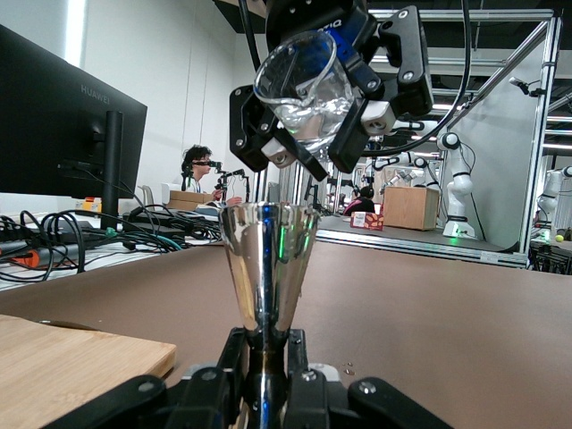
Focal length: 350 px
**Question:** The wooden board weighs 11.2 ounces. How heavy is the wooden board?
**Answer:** 11.2 ounces

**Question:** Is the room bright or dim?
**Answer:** Brightly lit

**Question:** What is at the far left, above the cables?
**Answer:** It is a black computer monitor.

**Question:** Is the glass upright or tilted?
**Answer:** Tilted, as if pouring

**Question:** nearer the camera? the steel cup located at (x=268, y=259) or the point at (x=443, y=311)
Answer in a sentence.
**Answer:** I'd say the steel cup located at (x=268, y=259).

